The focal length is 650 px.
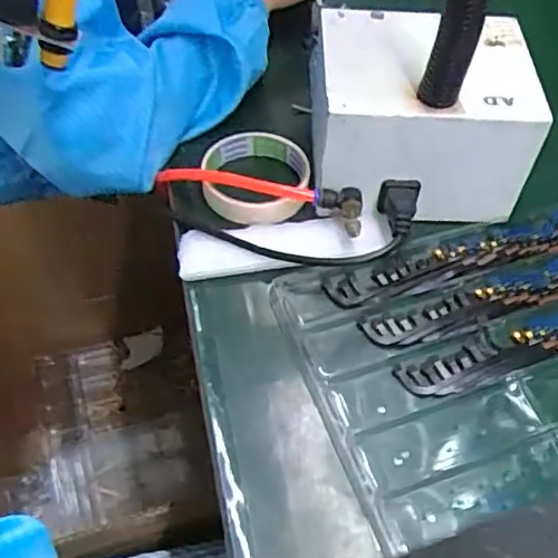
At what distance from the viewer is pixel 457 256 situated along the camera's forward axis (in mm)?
494

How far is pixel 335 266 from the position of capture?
0.476 m

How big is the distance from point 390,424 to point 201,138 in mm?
312

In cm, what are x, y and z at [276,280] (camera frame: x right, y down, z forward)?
(-0.2, 0.1, 47.8)

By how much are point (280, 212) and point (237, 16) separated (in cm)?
19.3

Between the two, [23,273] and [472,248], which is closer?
[472,248]

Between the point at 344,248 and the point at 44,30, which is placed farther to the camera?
the point at 344,248

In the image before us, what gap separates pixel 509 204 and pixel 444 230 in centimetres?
5.4

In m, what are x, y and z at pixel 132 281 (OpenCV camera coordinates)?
(-0.210, 0.005, 0.941)

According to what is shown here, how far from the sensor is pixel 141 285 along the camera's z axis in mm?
951

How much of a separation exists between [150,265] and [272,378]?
533mm

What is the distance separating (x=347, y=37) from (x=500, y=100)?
0.127 m

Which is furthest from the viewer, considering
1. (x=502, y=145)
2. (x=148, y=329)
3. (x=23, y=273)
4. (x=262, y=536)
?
(x=148, y=329)

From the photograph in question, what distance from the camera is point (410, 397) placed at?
42.0 centimetres

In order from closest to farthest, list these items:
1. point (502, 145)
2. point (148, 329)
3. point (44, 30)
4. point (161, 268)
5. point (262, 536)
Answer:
point (262, 536) → point (44, 30) → point (502, 145) → point (161, 268) → point (148, 329)

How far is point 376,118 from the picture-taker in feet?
1.451

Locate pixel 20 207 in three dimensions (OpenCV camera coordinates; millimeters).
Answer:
(-295, -82, 764)

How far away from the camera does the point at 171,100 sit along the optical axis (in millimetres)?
545

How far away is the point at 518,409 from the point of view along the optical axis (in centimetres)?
41.0

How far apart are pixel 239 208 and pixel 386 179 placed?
11.5 centimetres

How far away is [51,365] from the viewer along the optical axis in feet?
3.205

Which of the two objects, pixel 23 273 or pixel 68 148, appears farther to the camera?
pixel 23 273

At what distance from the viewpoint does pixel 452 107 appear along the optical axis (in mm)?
445
